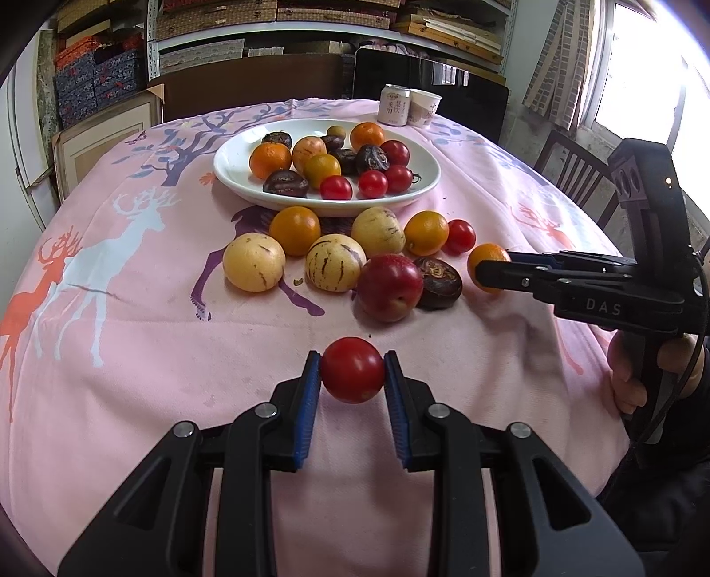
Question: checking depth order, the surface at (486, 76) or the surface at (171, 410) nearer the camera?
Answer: Of the surface at (486, 76) and the surface at (171, 410), the camera is closer to the surface at (171, 410).

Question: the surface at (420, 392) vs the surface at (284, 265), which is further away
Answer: Between the surface at (420, 392) and the surface at (284, 265), the more distant from the lens is the surface at (284, 265).

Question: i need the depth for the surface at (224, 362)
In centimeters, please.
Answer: The surface at (224, 362) sits 14.2 cm from the camera.

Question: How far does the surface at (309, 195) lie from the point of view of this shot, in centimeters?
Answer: The z-distance from the camera to the surface at (309, 195) is 25.1 cm.

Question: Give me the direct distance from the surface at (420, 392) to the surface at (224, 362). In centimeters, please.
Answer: The estimated distance from the surface at (224, 362) to the surface at (420, 392) is 11.1 cm.

